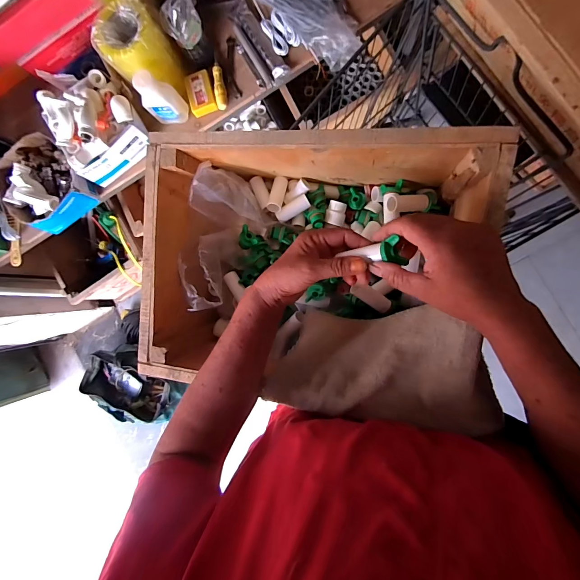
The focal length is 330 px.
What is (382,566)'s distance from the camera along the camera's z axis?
202 millimetres

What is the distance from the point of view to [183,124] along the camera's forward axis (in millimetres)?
882

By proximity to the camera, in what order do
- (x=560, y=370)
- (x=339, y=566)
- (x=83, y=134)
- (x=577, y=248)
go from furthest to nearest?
(x=577, y=248), (x=83, y=134), (x=560, y=370), (x=339, y=566)

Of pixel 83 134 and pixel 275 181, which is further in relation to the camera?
pixel 83 134

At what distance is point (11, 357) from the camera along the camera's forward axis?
4.638 feet

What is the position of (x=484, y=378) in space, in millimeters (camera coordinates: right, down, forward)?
(210, 95, 357)

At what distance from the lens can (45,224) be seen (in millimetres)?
858

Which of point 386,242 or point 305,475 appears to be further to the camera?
point 386,242

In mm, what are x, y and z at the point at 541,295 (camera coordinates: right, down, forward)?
(978, 20, 1290)

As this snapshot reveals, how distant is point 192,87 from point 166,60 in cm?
8.1

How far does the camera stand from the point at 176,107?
82.4 cm

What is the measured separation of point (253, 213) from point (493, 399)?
1.286ft

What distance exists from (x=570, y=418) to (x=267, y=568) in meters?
0.260

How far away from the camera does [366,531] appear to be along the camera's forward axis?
22.0cm

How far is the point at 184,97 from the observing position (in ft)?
2.829

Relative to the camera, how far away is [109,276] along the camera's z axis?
3.893 ft

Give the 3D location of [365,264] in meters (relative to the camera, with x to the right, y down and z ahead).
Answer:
(0.077, -0.026, 0.339)

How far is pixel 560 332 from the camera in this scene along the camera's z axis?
1259mm

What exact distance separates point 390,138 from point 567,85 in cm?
15.9

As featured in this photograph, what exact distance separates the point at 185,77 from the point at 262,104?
372mm

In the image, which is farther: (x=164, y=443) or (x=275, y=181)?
(x=275, y=181)

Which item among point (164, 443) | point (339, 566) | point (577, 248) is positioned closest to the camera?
point (339, 566)

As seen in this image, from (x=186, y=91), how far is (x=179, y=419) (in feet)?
2.741
